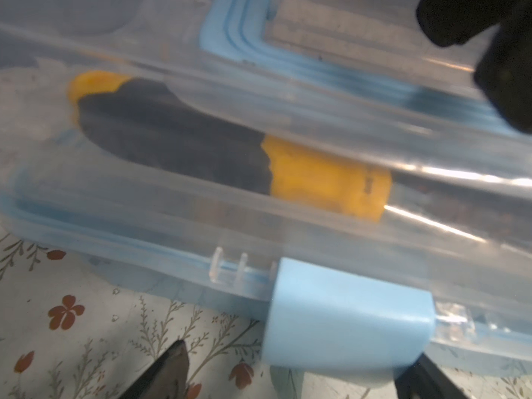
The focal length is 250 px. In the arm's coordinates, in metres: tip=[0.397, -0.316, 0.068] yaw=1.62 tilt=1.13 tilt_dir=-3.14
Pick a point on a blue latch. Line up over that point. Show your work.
Blue latch: at (343, 318)
Spot straight below the gripper: (288, 355)
Offset right in the image ~ 0.012 m
Offset up in the image ~ 0.003 m
Image right, in the arm's axes = (cos(yaw), sin(yaw)) = (cos(1.62), sin(1.62)) = (-0.049, 0.999)
Image up, in the arm's axes = (-sin(yaw), cos(yaw)) = (-0.999, -0.049)
Move = offset right * image right + offset up * image up = 0.012 * (-0.049, 0.999) + 0.003 * (-0.999, -0.049) = (-0.004, 0.012) m
Goal = tip + move = (0.397, -0.316) + (-0.004, 0.012) = (0.393, -0.304) m
Length of the move = sqrt((-0.004)**2 + 0.012**2) = 0.013 m
Lined up before the move (within 0.02 m)? 0.013 < 0.02, so yes
